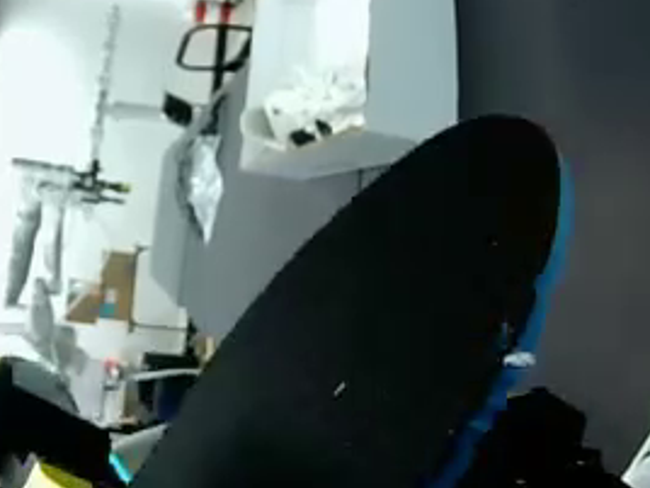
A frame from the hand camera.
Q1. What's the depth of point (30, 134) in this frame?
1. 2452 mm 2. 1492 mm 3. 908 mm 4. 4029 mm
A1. 4

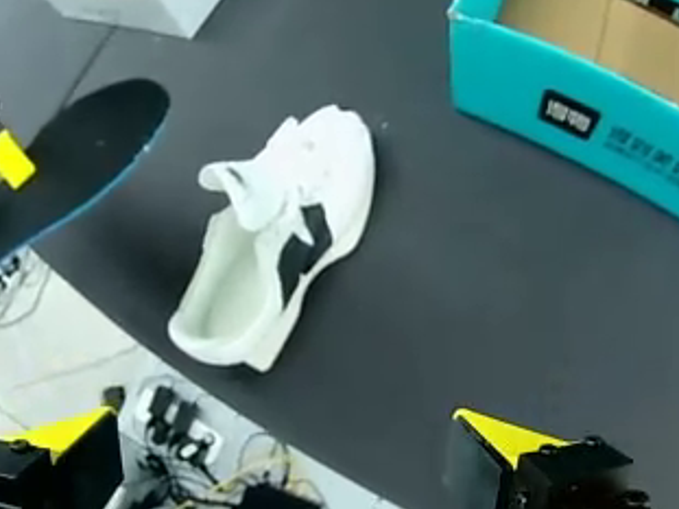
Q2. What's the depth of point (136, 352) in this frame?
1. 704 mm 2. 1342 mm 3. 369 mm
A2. 2

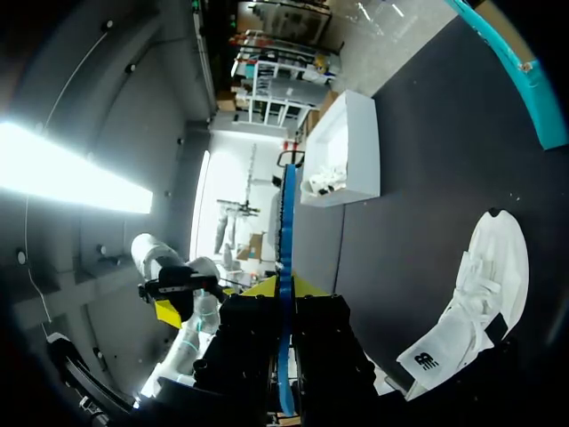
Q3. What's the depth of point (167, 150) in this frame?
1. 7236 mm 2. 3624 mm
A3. 2

